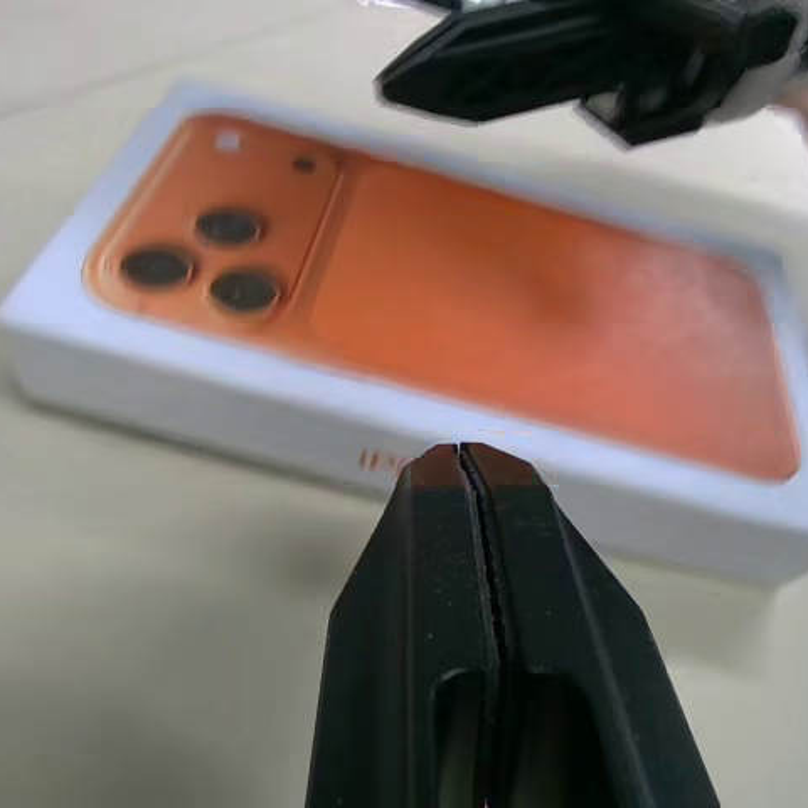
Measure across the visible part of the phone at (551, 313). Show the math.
Actual size ≈ 16.7 cm
Opposite edges: (126, 201), (782, 375)
Size in the image = √((782 - 126)² + (375 - 201)²) = 679 px
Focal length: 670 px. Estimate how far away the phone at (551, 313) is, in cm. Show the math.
Distance = focal length × actual size / size in the image = 670 × 16.7 / 679 = 16.5 cm
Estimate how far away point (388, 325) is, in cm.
14.7
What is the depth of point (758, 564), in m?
0.150
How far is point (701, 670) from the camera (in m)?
0.135
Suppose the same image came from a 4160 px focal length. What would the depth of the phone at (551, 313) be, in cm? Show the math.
Distance = focal length × actual size / size in the image = 4160 × 16.7 / 679 = 102.3 cm
